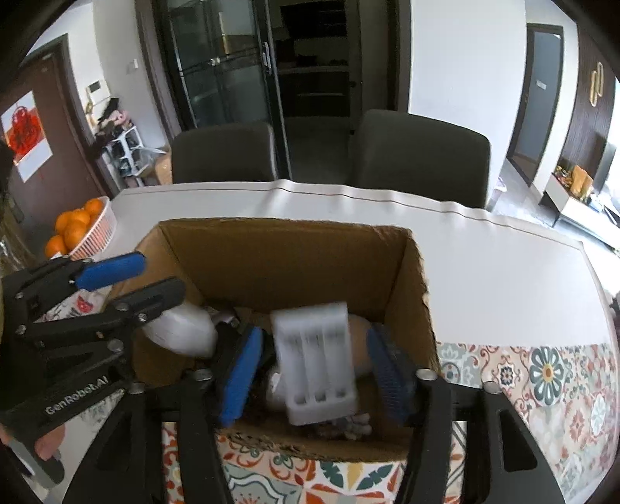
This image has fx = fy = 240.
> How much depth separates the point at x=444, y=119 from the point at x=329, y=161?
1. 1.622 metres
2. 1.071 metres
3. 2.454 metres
2
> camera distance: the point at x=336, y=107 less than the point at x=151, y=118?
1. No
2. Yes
1
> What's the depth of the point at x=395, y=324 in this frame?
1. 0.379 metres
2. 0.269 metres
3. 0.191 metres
3
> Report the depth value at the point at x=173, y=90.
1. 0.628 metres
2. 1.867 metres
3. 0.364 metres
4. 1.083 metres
4
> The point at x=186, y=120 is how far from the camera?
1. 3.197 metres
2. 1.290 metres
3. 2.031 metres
2
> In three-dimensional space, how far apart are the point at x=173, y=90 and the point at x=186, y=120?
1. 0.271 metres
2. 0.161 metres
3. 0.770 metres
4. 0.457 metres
1
